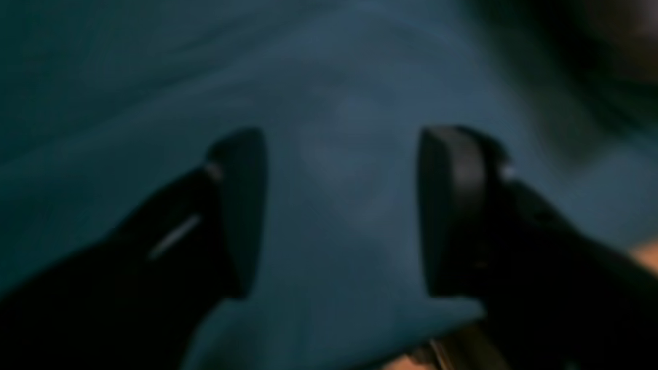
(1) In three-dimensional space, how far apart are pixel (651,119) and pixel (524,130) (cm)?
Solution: 5.8 centimeters
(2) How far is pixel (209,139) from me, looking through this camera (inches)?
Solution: 7.8 inches
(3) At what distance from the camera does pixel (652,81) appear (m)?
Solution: 0.171 meters
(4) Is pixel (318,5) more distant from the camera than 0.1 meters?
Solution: yes
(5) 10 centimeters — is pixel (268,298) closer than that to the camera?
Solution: no
